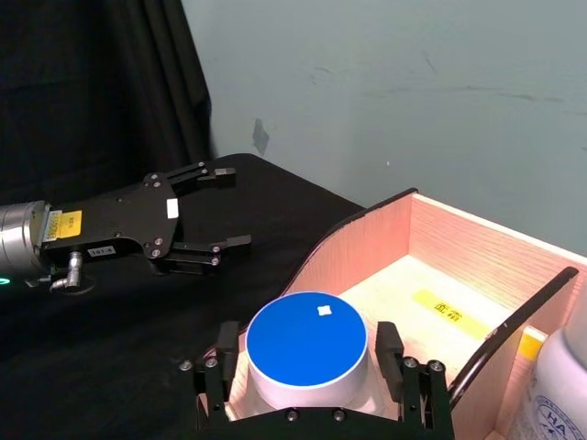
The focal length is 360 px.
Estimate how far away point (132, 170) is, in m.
0.889
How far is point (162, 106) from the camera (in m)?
0.839
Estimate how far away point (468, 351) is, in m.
0.207
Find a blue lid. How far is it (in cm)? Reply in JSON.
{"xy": [306, 338], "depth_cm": 13.8}
